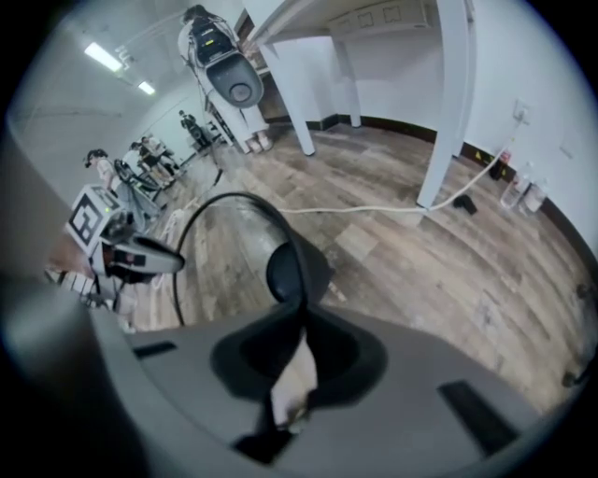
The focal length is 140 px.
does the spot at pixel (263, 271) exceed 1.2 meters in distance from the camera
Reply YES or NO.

NO

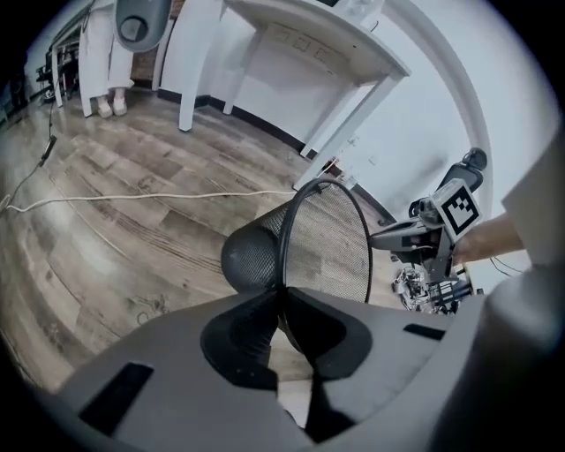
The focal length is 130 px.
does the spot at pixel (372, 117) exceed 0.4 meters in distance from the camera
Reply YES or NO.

YES

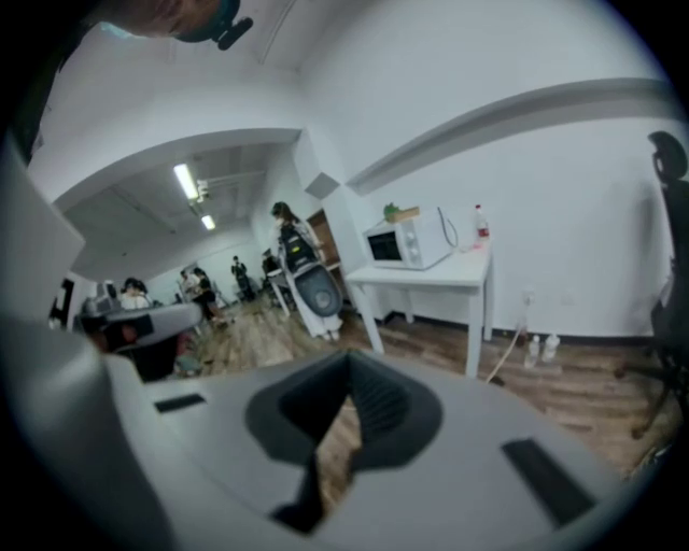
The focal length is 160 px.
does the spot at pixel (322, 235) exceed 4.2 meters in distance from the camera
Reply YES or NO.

NO

